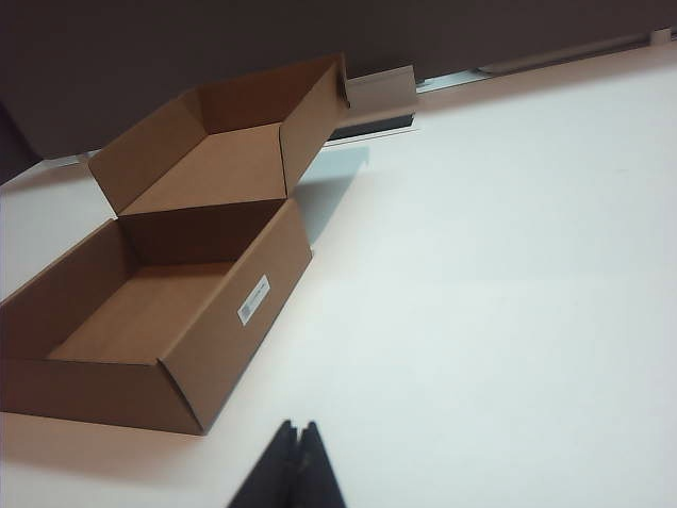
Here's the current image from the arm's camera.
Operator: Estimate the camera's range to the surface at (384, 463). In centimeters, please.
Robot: roughly 24.3 centimetres
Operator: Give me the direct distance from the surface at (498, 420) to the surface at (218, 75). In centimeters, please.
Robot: roughly 70.8 centimetres
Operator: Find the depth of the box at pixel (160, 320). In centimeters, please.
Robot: roughly 40.4 centimetres
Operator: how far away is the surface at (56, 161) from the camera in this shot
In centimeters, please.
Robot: roughly 98.1 centimetres
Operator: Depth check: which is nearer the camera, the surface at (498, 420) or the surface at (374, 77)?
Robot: the surface at (498, 420)
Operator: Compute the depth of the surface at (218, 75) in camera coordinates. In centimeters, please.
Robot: roughly 78.3 centimetres
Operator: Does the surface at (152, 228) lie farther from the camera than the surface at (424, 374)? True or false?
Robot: true
